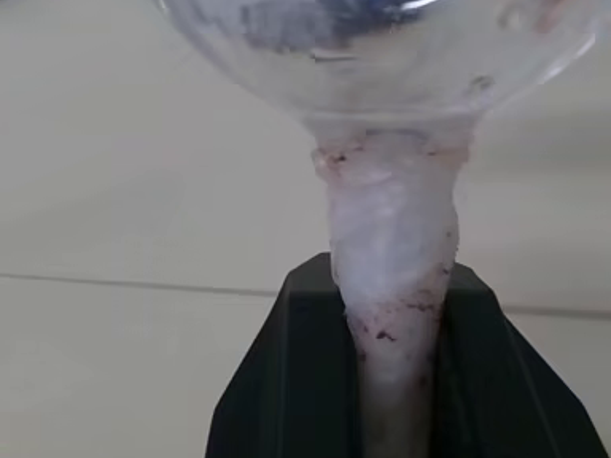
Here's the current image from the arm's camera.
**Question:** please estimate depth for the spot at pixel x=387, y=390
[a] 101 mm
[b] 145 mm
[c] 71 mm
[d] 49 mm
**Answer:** [c] 71 mm

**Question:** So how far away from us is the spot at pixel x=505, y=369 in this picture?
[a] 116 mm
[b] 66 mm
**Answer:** [b] 66 mm

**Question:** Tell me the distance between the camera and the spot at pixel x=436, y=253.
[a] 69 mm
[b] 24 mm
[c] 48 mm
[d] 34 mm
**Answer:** [a] 69 mm

